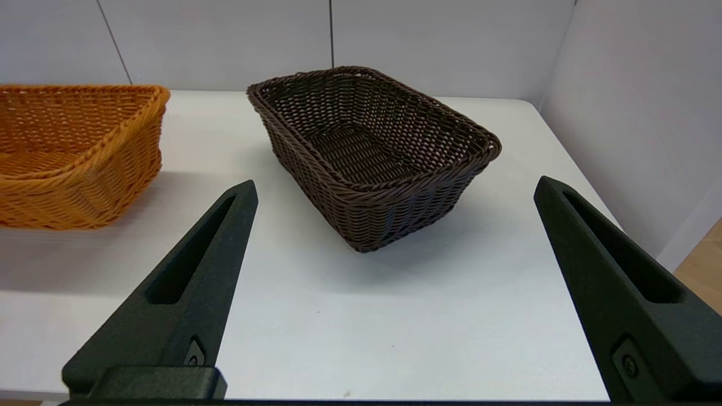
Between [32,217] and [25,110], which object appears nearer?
[32,217]

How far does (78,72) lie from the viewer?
2.284ft

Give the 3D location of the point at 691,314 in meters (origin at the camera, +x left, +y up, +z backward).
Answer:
(-0.065, -0.022, -0.072)

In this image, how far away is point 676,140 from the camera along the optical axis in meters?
0.37

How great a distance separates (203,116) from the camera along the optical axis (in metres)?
0.62

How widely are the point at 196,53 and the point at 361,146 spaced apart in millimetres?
382

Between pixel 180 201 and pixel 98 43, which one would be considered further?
pixel 98 43

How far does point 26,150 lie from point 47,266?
0.23 metres

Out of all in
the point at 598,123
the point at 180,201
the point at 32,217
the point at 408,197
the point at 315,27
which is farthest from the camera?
the point at 315,27

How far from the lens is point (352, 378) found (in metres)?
0.27

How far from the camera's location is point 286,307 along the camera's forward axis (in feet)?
1.04

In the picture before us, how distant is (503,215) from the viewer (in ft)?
1.34

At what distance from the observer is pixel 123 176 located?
357 millimetres

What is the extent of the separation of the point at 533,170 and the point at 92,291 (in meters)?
0.51

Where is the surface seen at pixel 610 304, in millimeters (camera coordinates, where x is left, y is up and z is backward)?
(-57, -23, -83)

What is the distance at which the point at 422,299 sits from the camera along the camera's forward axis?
32.2 centimetres

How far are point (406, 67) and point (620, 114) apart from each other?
33.9 centimetres

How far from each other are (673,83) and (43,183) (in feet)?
1.97

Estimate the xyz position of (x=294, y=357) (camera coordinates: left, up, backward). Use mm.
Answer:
(52, -118, -281)

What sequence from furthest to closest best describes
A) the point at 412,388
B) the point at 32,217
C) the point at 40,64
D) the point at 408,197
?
the point at 40,64 > the point at 32,217 > the point at 408,197 > the point at 412,388

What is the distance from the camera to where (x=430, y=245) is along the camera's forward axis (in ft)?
1.22

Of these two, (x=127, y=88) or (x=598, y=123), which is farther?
(x=598, y=123)

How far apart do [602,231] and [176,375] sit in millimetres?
103
